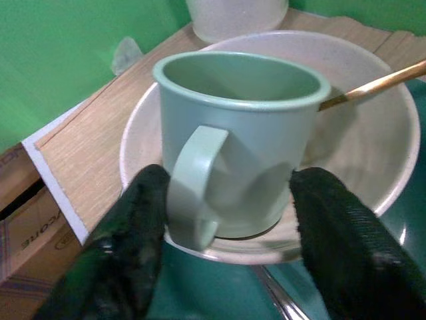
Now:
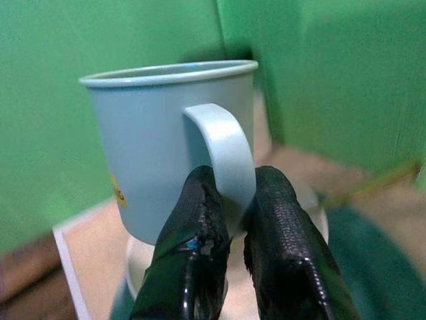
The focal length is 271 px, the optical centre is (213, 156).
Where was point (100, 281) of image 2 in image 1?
[92, 194]
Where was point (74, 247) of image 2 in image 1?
[51, 158]
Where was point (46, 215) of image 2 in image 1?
[2, 122]
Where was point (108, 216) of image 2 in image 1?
[84, 117]
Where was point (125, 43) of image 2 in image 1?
out of view
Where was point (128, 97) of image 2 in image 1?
moved
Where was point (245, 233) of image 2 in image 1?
on the gripper
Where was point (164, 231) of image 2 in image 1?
on the gripper
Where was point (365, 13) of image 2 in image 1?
out of view
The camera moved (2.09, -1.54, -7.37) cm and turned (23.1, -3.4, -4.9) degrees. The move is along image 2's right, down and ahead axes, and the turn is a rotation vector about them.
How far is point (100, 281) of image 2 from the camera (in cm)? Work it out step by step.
In image 1: (92, 194)
Lens distortion: small
Without the rotation = (92, 194) rotated by (-23.1, 3.4, 4.9) degrees = (87, 304)
Disparity in y = 304 − 281 = 23 px
Pixels from centre = 304 − 156 = 148 px
Depth = (focal length × move down − pixels from centre × move ahead) ÷ disparity = (271 × (-1.54) − 148 × (-7.37)) ÷ 23 = (-417.34 − (-1090.76)) ÷ 23 = 673.42 ÷ 23 = 29.3 cm
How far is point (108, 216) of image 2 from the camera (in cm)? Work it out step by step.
In image 1: (84, 117)
Lens distortion: small
Without the rotation = (84, 117) rotated by (-23.1, 3.4, 4.9) degrees = (100, 217)
Disparity in x = 100 − 108 = -8 px, too small to triangulate
Depth ≈ 37.8 cm
